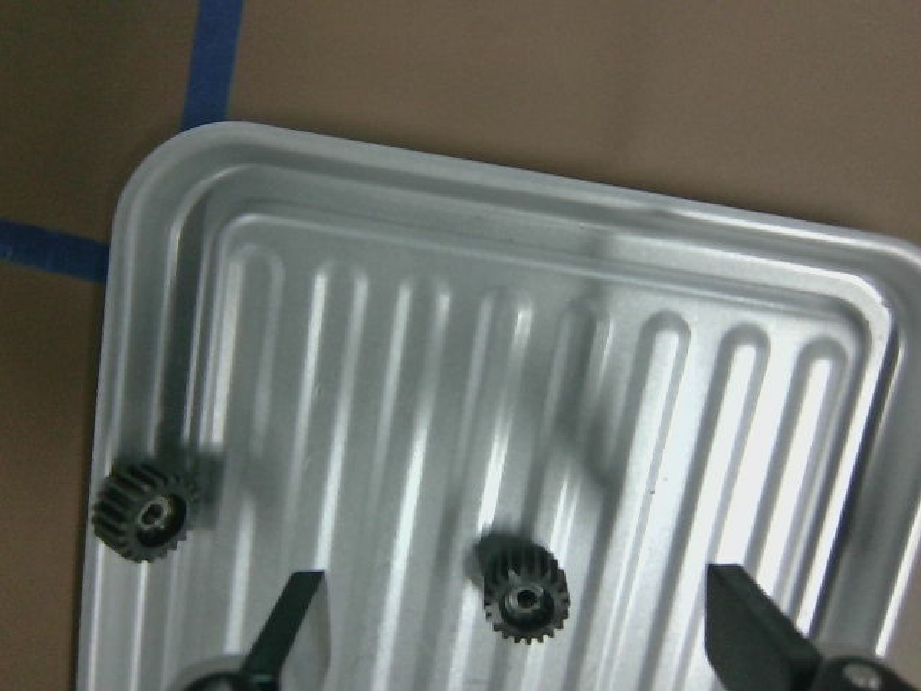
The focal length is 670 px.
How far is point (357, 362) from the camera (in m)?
0.168
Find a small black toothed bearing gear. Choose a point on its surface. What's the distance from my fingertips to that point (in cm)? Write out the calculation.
Where the fingertips would meet: pixel (512, 586), depth ≈ 16.0 cm
Small black toothed bearing gear: pixel (146, 507), depth ≈ 16.1 cm
Ahead = object depth - fingertip depth = 16.1 - 16.0 = 0.1 cm
Right of the fingertips ≈ -8.8 cm
Down from the fingertips ≈ -1.9 cm
Straight-line distance = √(ahead² + right² + down²) = √(0.1² + (-8.8)² + (-1.9)²) = 9.0 cm
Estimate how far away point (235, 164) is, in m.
0.156
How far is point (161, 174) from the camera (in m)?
0.150
